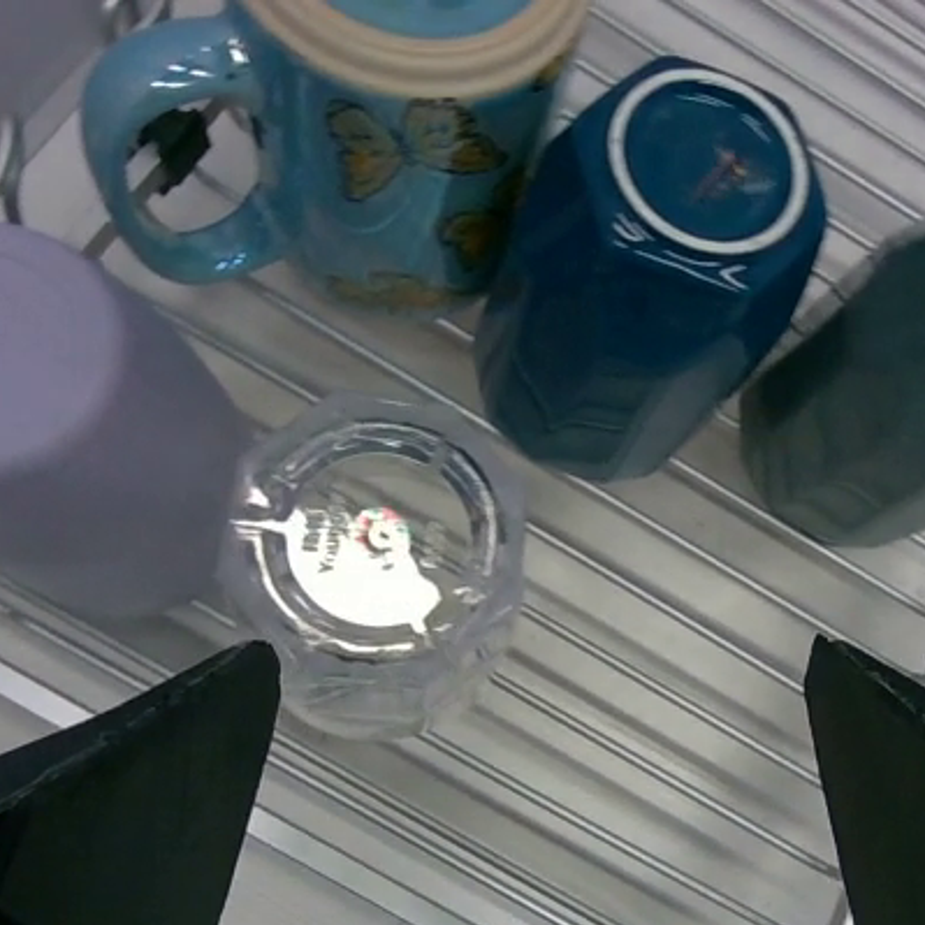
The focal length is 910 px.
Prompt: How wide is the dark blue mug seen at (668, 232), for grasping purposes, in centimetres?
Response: It measures about 7.0 cm.

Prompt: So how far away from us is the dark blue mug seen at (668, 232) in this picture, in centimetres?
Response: Somewhere near 19.3 cm.

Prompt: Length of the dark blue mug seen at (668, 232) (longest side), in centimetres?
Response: My estimate is 12.0 cm.

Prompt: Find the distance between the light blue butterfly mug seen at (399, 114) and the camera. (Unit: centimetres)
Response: Roughly 19.6 cm.

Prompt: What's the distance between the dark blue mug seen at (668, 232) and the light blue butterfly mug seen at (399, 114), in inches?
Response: Roughly 2.5 in in a straight line.

